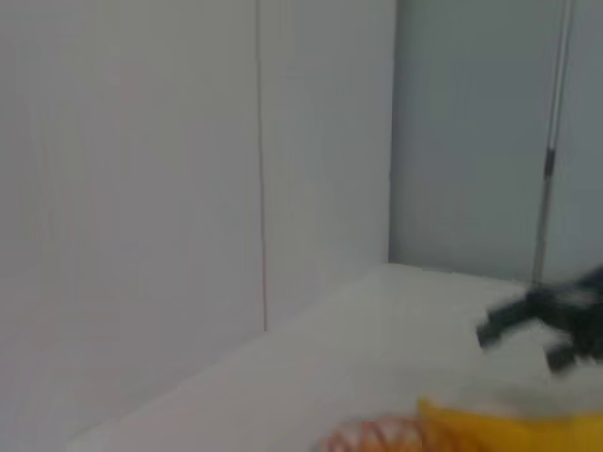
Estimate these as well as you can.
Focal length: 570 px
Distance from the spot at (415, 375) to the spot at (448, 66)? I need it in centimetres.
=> Roughly 54.1 centimetres.
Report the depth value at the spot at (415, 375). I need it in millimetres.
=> Estimated at 604 millimetres.
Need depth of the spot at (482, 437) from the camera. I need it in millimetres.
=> Somewhere near 467 millimetres.
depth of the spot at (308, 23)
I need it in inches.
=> About 28.2 inches.
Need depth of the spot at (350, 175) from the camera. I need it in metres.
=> I'd say 0.861 metres.
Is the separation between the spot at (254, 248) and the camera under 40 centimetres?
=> No.
